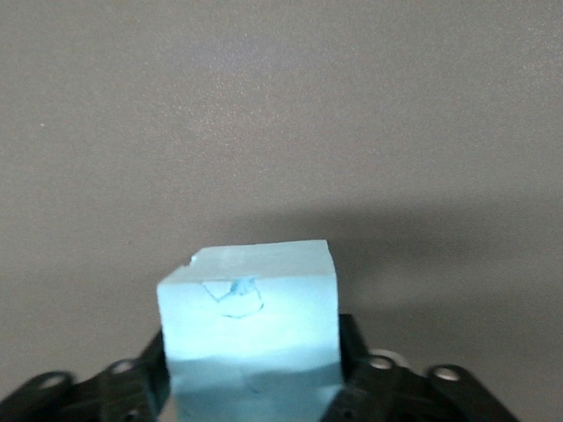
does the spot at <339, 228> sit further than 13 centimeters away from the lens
Yes.
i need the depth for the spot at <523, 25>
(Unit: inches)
Close to 5.8 inches.
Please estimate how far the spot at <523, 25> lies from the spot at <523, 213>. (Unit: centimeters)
I'd say 8.3 centimeters.
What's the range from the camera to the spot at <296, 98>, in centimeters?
Around 15.7 centimeters.
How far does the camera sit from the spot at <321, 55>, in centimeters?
The camera is 15.3 centimeters from the spot at <321, 55>.
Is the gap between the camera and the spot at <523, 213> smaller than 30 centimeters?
Yes.
